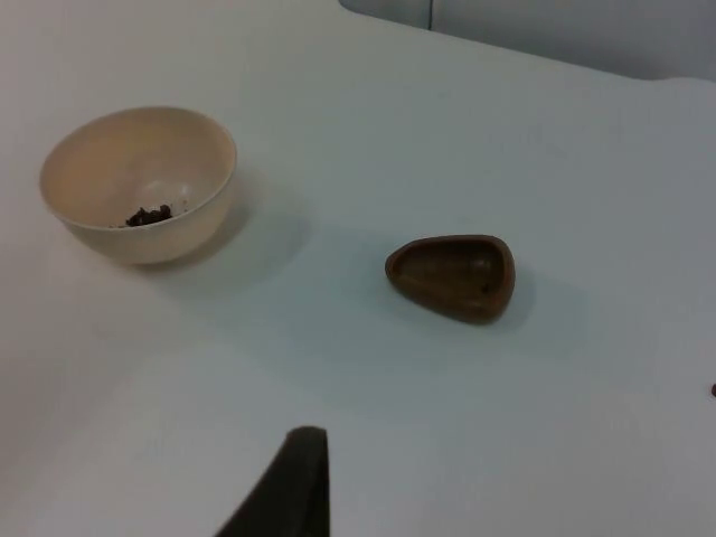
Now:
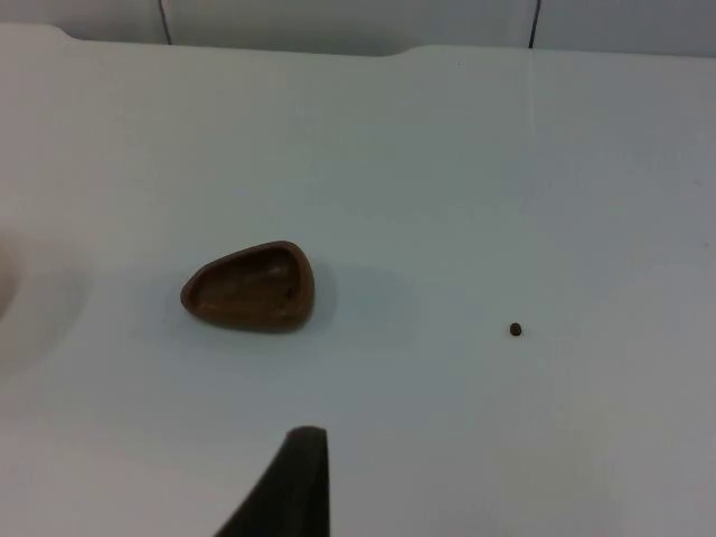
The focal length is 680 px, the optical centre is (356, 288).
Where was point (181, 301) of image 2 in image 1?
[385, 268]
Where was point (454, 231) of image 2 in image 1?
[675, 271]
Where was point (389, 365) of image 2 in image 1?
[571, 385]
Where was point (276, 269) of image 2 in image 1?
[481, 262]
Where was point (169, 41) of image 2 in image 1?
[429, 27]
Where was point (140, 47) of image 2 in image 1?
[403, 29]
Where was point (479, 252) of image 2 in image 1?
[697, 300]
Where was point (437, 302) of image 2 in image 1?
[638, 338]
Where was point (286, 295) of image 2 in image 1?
[484, 289]
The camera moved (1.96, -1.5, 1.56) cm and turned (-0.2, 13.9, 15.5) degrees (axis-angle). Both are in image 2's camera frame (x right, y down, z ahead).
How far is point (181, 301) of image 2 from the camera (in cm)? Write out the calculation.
Same point in image 1: (385, 268)
Lens distortion: small
Corrected for the turn = (385, 268) rotated by (0.2, -13.9, -15.5) degrees = (213, 281)
Shift in x = 213 - 181 = 32 px
Pixels from centre = 213 - 356 = -143 px
Depth = (focal length * move right - pixels from centre * move ahead) / shift = (680 * 1.96 - (-143) * 1.56) / 32 = (1332.8 - (-223.08)) / 32 = 1555.88 / 32 = 48.6 cm
